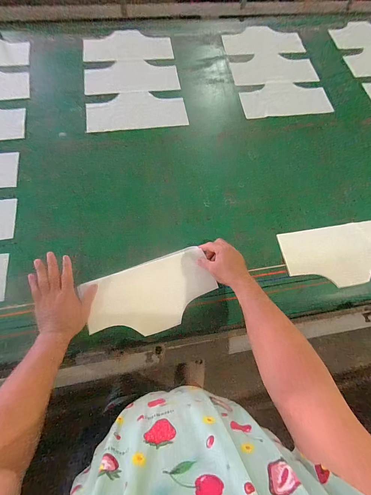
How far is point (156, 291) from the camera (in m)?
0.571
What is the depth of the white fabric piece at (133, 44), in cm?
93.7
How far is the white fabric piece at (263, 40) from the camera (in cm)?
98.6
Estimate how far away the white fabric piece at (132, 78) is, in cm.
86.4
